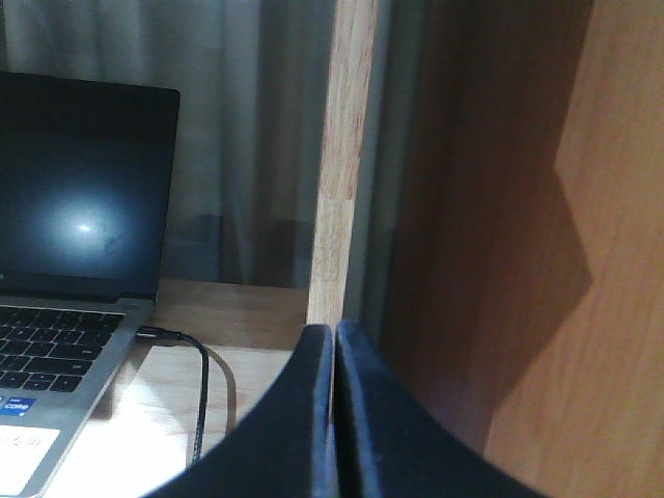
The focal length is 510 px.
- If I'm looking through this camera, how far away is the spot at pixel x=338, y=393?
- 104 mm
- Distance of the spot at pixel x=392, y=302 relative to the spot at pixel x=356, y=64?
- 580 mm
- How far apart are the spot at pixel x=338, y=393 and the spot at pixel x=385, y=232 in real space, point to point?
- 646 mm
- quick q: the spot at pixel x=356, y=64 farther from cam than the spot at pixel x=157, y=229? True or false?
- False
